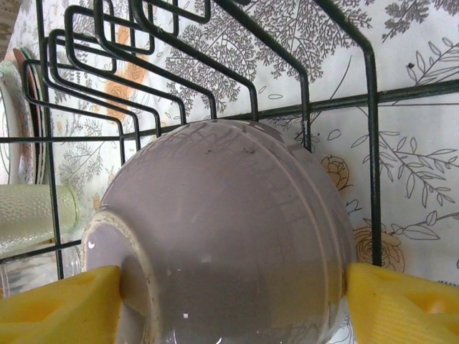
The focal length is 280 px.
Input: For the bowl at (222, 222) to end up at the pale green tumbler, does it shift right or left?
Output: left
Input: Camera-relative depth: does the bowl at (222, 222) move closer or farther to get to the pale green tumbler?
Output: farther
